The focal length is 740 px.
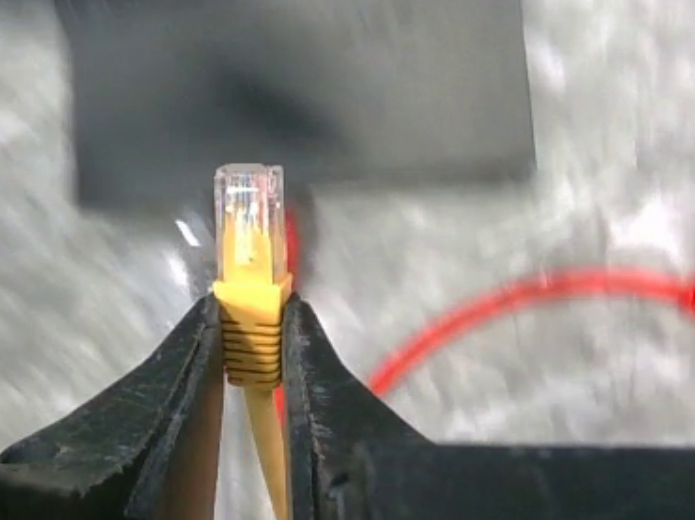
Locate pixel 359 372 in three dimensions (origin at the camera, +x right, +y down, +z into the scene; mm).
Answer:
(4, 39, 264)

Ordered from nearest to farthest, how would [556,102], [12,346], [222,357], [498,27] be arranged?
1. [222,357]
2. [498,27]
3. [556,102]
4. [12,346]

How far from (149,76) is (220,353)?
0.157 metres

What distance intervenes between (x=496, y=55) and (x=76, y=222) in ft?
0.557

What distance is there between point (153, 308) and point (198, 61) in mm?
95

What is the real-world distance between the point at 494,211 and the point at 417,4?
0.241ft

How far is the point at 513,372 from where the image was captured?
0.255 meters

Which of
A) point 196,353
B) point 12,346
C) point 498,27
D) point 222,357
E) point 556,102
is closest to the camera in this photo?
point 196,353

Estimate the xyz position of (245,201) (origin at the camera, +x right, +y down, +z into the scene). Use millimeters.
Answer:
(-18, -10, 130)

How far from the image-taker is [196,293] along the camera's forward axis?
10.83 inches

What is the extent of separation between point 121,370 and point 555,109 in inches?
7.26

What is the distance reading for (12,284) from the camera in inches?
11.38

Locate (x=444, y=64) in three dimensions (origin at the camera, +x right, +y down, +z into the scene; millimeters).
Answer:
(30, -62, 235)

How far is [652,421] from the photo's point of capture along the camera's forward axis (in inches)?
9.74

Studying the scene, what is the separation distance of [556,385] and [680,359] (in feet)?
0.127

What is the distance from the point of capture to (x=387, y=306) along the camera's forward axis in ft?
0.861

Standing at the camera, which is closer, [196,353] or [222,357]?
[196,353]

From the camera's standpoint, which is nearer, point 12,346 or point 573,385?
point 573,385

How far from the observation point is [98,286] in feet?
0.926

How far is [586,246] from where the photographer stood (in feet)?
0.825

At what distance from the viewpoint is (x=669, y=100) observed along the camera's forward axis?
0.247 meters

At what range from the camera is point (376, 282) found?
0.263 meters

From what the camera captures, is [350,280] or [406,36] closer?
[406,36]
